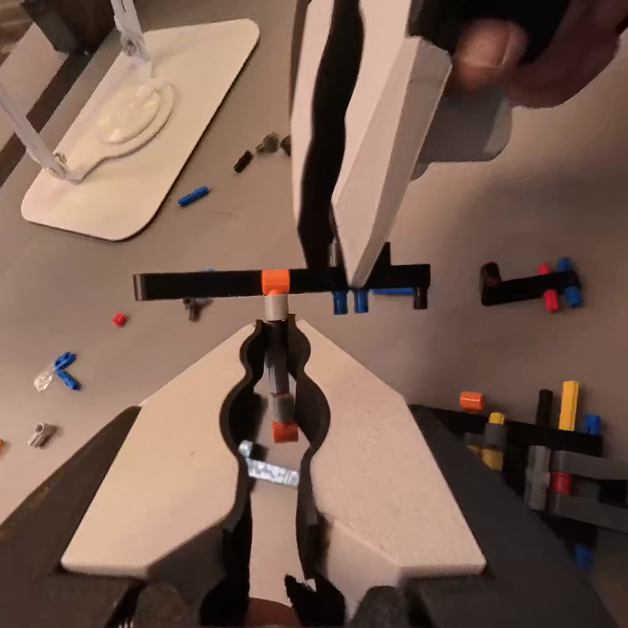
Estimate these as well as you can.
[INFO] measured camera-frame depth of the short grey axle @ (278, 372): 137 mm
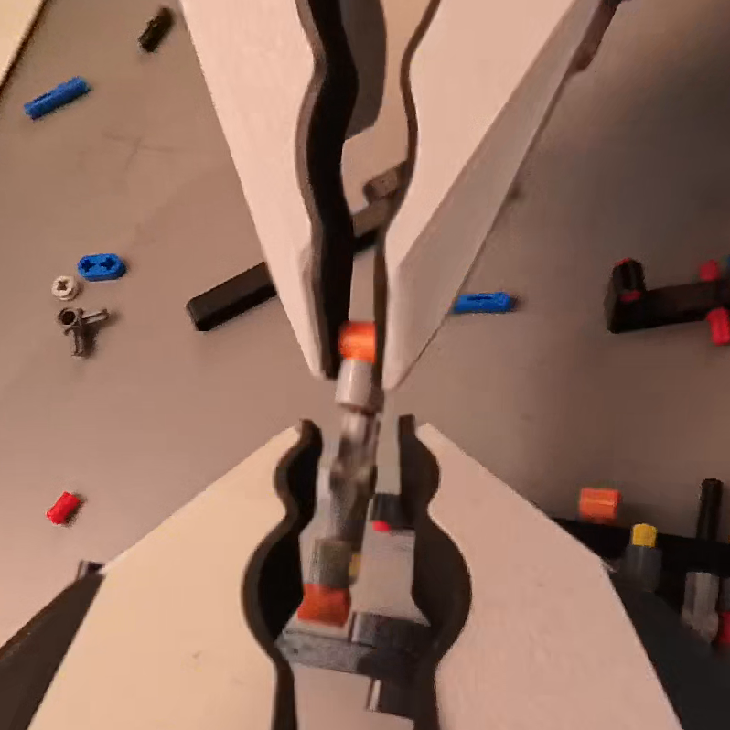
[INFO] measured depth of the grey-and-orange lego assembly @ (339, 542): 130 mm
